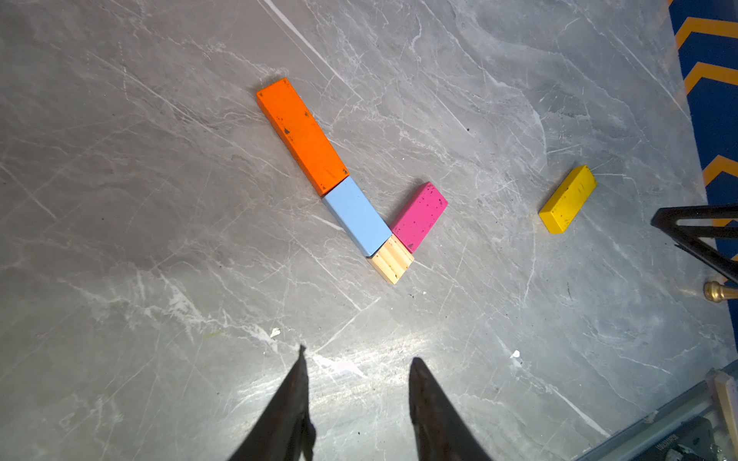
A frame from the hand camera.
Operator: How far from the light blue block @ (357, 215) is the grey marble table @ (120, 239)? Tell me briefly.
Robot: The 3D distance between the grey marble table @ (120, 239) and the light blue block @ (357, 215) comes to 166mm.
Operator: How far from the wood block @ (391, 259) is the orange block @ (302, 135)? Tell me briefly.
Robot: The 3D distance between the orange block @ (302, 135) and the wood block @ (391, 259) comes to 121mm.
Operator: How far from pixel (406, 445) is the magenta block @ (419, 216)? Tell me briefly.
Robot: The 3D distance between the magenta block @ (419, 216) and pixel (406, 445) comes to 188mm.
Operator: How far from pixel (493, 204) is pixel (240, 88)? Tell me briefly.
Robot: The 3D distance between pixel (240, 88) and pixel (493, 204) comes to 268mm.
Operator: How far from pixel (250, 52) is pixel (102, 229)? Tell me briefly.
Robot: The 3D distance between pixel (102, 229) and pixel (250, 52) comes to 165mm.
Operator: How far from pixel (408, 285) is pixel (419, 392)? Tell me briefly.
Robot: The 3D distance between pixel (419, 392) and pixel (408, 285) comes to 164mm.
